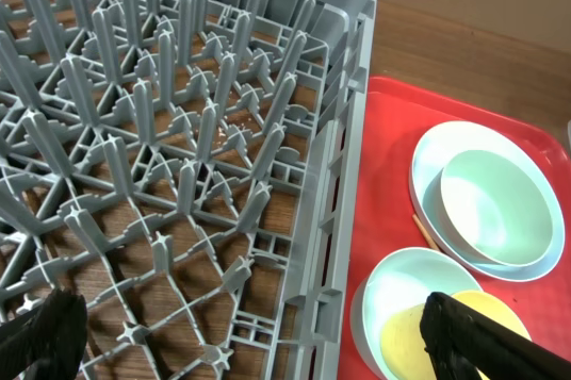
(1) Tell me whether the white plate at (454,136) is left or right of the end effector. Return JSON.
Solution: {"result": "right"}
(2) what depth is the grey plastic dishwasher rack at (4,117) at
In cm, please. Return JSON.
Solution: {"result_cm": 29.2}
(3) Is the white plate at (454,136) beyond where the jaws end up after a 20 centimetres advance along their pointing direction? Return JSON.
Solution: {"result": true}
